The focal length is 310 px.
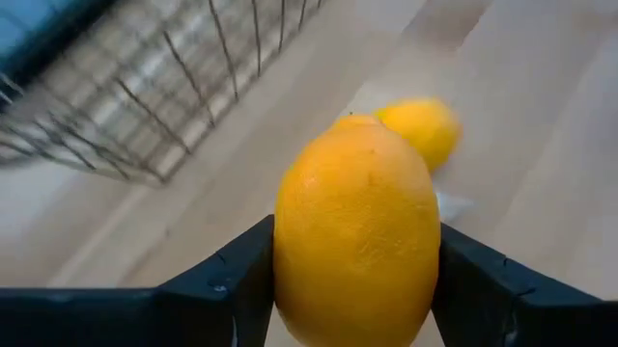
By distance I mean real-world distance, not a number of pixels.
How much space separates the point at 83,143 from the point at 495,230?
0.33 m

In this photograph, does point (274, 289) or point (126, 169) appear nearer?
point (274, 289)

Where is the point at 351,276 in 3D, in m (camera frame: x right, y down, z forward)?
(0.010, 0.025, 0.078)

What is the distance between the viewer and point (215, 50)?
27.9 centimetres

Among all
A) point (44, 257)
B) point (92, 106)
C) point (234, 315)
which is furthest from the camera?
point (92, 106)

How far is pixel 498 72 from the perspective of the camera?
0.856 ft

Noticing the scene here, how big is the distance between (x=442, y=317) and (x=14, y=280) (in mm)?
290

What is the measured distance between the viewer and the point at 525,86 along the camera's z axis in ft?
0.84

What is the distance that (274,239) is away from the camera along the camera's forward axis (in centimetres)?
8.8

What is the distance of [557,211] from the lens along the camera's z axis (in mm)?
224

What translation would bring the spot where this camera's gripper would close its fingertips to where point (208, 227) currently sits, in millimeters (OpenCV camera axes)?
(-86, 18, 121)

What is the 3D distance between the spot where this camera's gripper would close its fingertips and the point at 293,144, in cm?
14.8

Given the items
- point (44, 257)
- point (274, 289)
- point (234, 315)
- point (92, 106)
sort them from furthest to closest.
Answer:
1. point (92, 106)
2. point (44, 257)
3. point (274, 289)
4. point (234, 315)

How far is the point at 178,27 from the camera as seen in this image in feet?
0.95

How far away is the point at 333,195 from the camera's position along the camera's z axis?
8.1 centimetres

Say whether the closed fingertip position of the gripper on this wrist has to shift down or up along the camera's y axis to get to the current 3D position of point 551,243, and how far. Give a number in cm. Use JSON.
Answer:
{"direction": "down", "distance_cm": 2.7}

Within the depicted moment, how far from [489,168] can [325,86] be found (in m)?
0.14

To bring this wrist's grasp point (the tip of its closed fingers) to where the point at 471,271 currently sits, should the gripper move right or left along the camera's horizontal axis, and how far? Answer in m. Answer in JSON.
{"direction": "right", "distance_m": 0.026}

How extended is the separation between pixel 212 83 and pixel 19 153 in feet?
0.55

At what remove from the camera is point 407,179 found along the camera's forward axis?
0.271ft

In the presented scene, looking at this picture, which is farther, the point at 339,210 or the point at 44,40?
the point at 44,40

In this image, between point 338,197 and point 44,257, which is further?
point 44,257

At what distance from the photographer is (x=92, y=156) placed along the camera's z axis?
251 millimetres

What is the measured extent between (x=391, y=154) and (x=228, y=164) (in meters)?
0.18

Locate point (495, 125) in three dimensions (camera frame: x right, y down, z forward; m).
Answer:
(0.146, -0.041, 0.246)

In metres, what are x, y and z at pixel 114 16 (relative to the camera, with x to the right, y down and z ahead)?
(-0.189, -0.154, 0.296)
